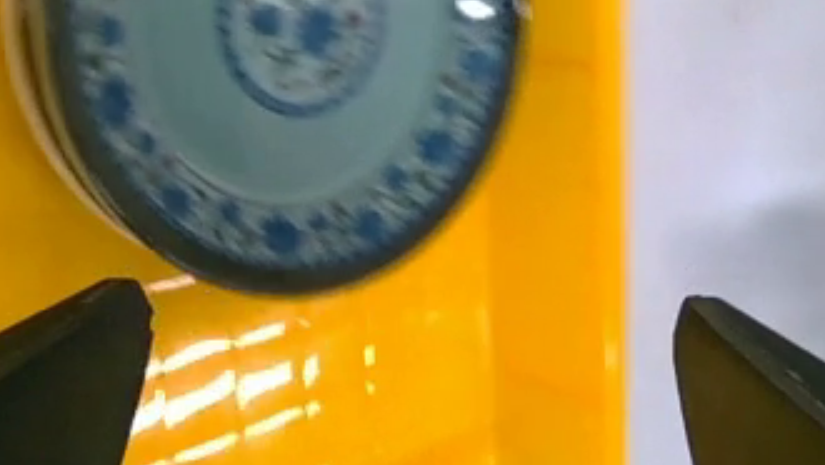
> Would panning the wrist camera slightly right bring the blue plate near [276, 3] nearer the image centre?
no
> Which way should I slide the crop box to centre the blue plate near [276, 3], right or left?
left
